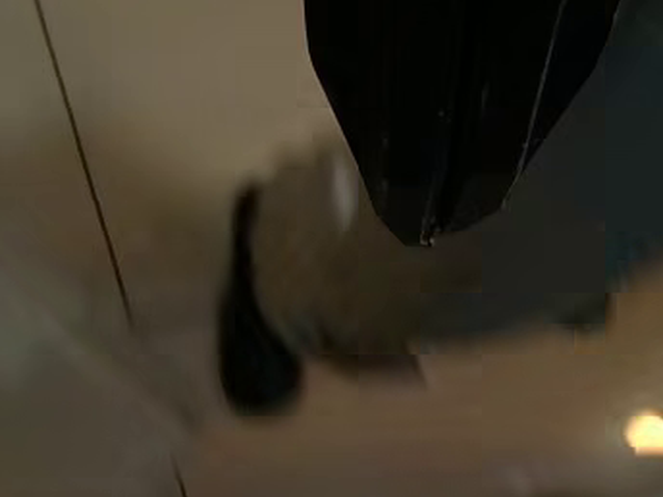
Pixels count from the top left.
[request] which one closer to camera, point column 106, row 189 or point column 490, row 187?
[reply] point column 490, row 187
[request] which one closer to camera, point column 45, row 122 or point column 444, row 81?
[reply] point column 444, row 81
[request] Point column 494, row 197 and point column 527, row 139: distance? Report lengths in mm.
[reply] approximately 10 millimetres
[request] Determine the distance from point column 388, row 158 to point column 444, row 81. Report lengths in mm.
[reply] approximately 12 millimetres
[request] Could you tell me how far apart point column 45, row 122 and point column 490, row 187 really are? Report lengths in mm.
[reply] approximately 593 millimetres
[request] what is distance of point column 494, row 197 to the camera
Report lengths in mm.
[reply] approximately 92 millimetres
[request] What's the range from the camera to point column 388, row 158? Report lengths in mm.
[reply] approximately 87 millimetres
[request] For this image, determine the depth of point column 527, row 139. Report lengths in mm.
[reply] approximately 84 millimetres
